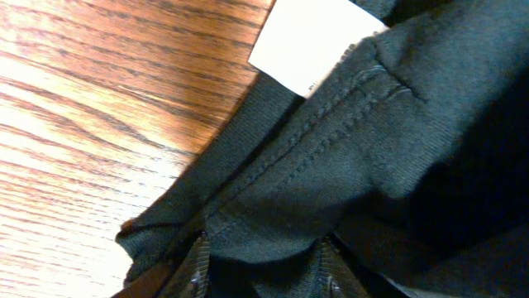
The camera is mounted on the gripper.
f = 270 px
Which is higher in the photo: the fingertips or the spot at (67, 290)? The fingertips
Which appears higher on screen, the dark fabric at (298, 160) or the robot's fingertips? The dark fabric at (298, 160)
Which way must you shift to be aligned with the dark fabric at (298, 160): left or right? Right
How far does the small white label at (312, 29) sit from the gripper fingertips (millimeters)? Roughly 72 millimeters
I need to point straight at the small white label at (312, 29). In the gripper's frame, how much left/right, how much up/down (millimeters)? Right by 14 millimeters, then up by 69 millimeters
